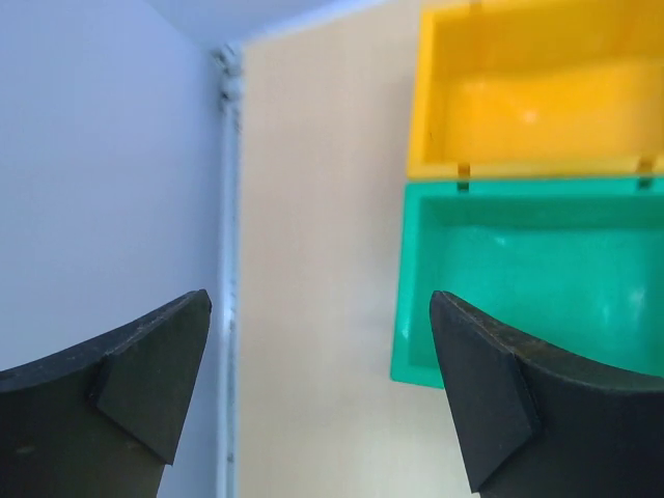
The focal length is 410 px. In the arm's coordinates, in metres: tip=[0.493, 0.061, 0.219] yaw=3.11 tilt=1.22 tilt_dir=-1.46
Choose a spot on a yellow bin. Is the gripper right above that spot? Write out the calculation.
Yellow bin: at (533, 87)
Going straight down, the gripper lands at: (394, 330)
Offset right in the picture ≈ 0.106 m
Offset up in the picture ≈ 0.182 m
Picture right, in the arm's axes = (cos(yaw), sin(yaw)) = (cos(3.11), sin(3.11)) = (-1.000, 0.032)
Picture up, in the arm's axes = (-sin(yaw), cos(yaw)) = (-0.032, -1.000)
Move = offset right * picture right + offset up * picture up = 0.106 * (-1.000, 0.032) + 0.182 * (-0.032, -1.000) = (-0.112, -0.179) m
New position = tip + move = (0.493, 0.061) + (-0.112, -0.179) = (0.381, -0.118) m
Distance to move = sqrt((-0.112)^2 + (-0.179)^2) = 0.211 m
Lined up (within 0.02 m)? 0.211 >= 0.02, so no
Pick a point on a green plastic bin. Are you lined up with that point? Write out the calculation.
Green plastic bin: at (558, 258)
Going straight down, the gripper lands at: (394, 330)
Offset right in the picture ≈ 0.104 m
Offset up in the picture ≈ 0.051 m
Picture right, in the arm's axes = (cos(yaw), sin(yaw)) = (cos(3.11), sin(3.11)) = (-1.000, 0.032)
Picture up, in the arm's axes = (-sin(yaw), cos(yaw)) = (-0.032, -1.000)
Move = offset right * picture right + offset up * picture up = 0.104 * (-1.000, 0.032) + 0.051 * (-0.032, -1.000) = (-0.106, -0.048) m
New position = tip + move = (0.493, 0.061) + (-0.106, -0.048) = (0.387, 0.013) m
Distance to move = sqrt((-0.106)^2 + (-0.048)^2) = 0.116 m
Lined up (within 0.02 m)? 0.116 >= 0.02, so no
